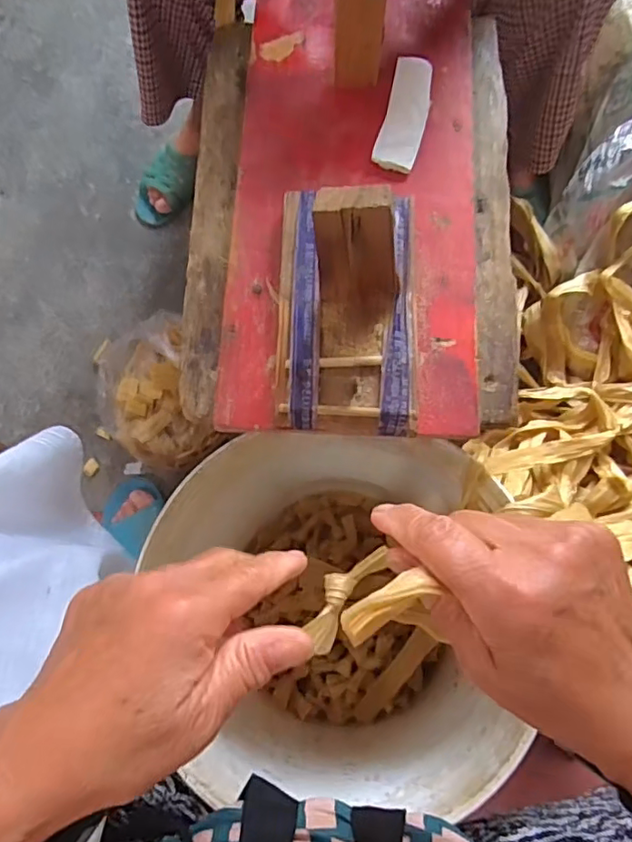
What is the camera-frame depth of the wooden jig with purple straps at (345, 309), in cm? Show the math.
Edges: (345, 186), (345, 434)
Actual span across the line of sight ≈ 14.4 cm
Span in pixels = 434 - 186 = 248 px
Focal length ≈ 580 px
Distance from the camera = focal length * actual span / span in pixels = 580 * 14.4 / 248 = 33.7 cm
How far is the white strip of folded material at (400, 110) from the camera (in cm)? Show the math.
Edges: (421, 57), (390, 170)
Actual span across the line of sight ≈ 8.5 cm
Span in pixels = sqrt((421 - 390)^2 + (170 - 57)^2) = 117 px
Distance from the camera = focal length * actual span / span in pixels = 580 * 8.5 / 117 = 42.1 cm
